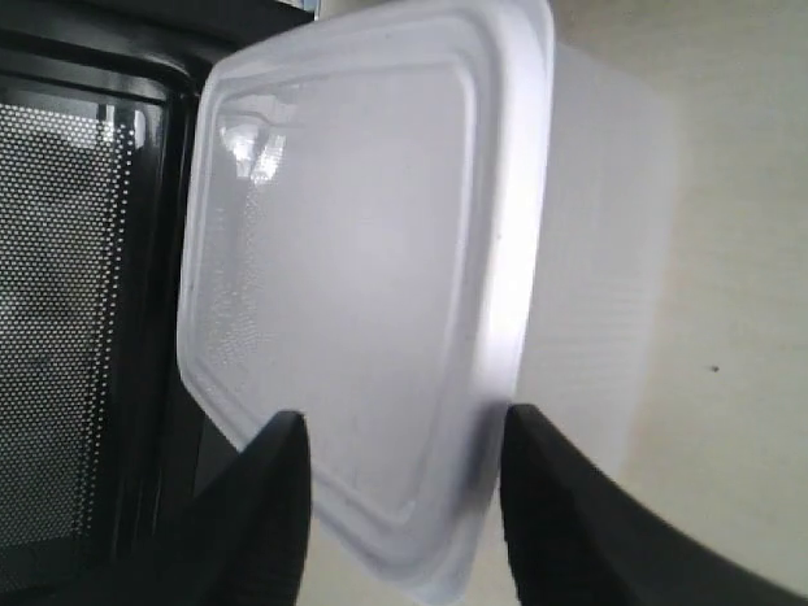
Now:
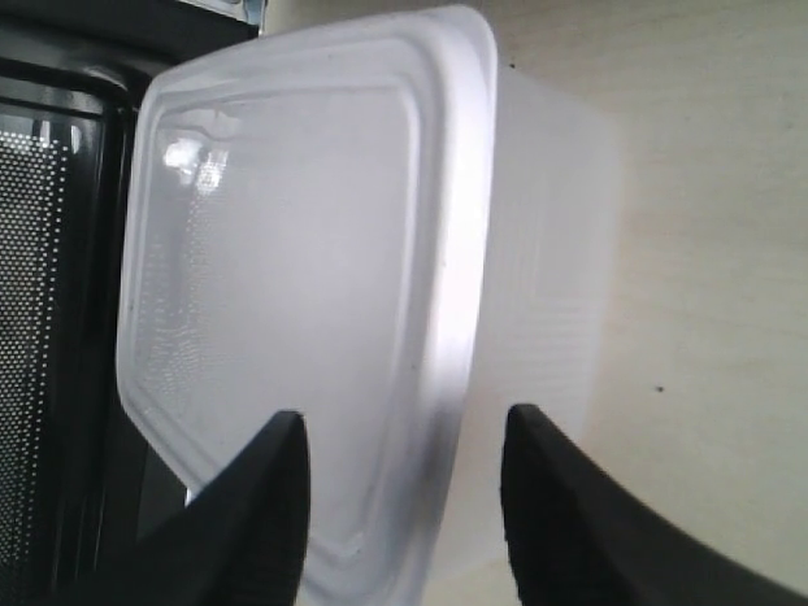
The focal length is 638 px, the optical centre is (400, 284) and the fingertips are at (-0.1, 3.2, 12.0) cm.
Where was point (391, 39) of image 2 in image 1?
[449, 17]
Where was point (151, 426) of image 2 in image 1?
[208, 398]
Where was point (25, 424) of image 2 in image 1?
[89, 405]
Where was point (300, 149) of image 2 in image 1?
[356, 128]
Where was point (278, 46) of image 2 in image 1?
[336, 27]
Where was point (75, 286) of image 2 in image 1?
[138, 273]
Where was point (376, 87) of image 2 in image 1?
[432, 64]
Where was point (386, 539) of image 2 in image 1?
[438, 510]
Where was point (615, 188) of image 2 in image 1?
[669, 168]
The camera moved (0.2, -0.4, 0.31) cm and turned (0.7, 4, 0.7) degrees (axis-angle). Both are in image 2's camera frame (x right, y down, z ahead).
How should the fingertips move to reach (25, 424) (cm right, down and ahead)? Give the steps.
In image 1: (89, 405)
Lens distortion: small
Without the rotation = (89, 405) rotated by (-0.7, -4, -0.7) degrees = (33, 422)
Parallax in x = 33 - 25 = 8 px, too small to triangulate
Depth ≈ 27.8 cm
Right of the camera ≈ -16.1 cm
Down from the camera ≈ 6.1 cm
Offset = (right, down, depth) - fingertips = (-16.1, 6.1, 27.8) - (-0.1, 3.2, 12.0) = (-16.0, 2.9, 15.8) cm
Between the fingers? no
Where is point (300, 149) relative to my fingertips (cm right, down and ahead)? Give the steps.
In image 1: (356, 128)
Lens distortion: small
Without the rotation = (356, 128) rotated by (-0.7, -4, -0.7) degrees = (309, 136)
Parallax in y = 136 - 149 = -13 px
Pixels from centre = 136 - 284 = -148 px
Depth = (focal length * move down - pixels from centre * move ahead) / parallax = (638 * (-0.4) - (-148) * 0.31) / (-13) = (-255.2 - (-45.88)) / (-13) = -209.32 / (-13) = 16.1 cm
Right of the camera = (x - centre x) * depth / focal length = (300 - 400) * 16.1 / 638 = -2.5 cm
Down from the camera = (y - centre y) * depth / focal length = (149 - 284) * 16.1 / 638 = -3.4 cm
Offset = (right, down, depth) - fingertips = (-2.5, -3.4, 16.1) - (-0.1, 3.2, 12.0) = (-2.4, -6.6, 4.1) cm
Between the fingers? no
